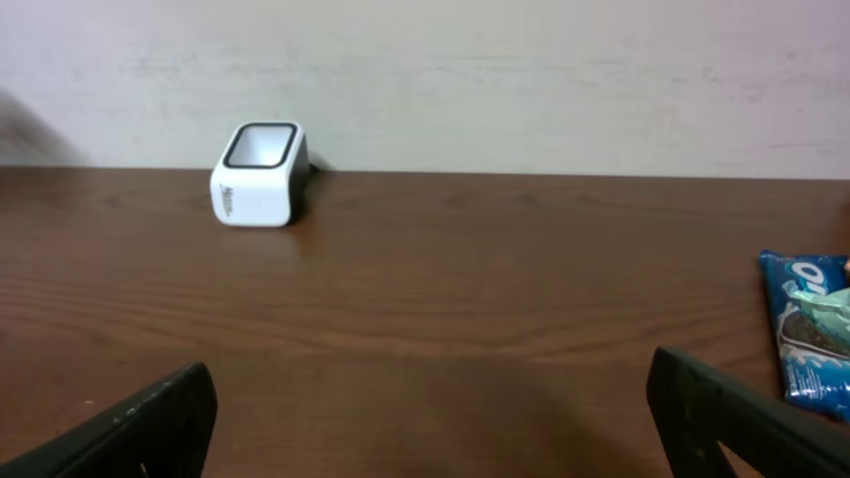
(1) Which way, and how far, should the hand shift sideways to be centered on the blue packet? Measure in m. Return JSON. Positive means right.
Solution: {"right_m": 0.268}
(2) How far should I advance the hand so its fingertips are level with the blue packet? Measure in m. Return JSON.
Solution: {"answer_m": 0.164}
